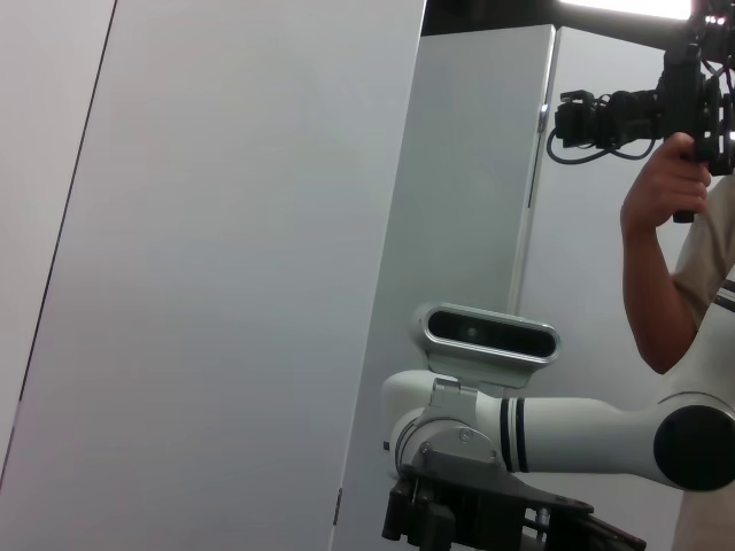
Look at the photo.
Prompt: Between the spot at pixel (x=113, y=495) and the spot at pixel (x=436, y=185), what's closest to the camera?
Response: the spot at pixel (x=113, y=495)

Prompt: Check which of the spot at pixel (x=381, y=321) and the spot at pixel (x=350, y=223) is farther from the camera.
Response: the spot at pixel (x=381, y=321)

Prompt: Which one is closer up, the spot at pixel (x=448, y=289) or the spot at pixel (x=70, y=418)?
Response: the spot at pixel (x=70, y=418)

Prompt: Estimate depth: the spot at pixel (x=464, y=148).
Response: 151 centimeters

